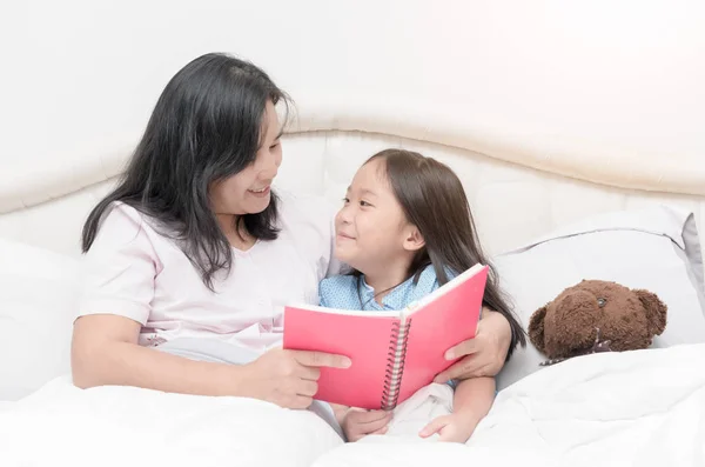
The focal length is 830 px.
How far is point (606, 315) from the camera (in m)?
1.20
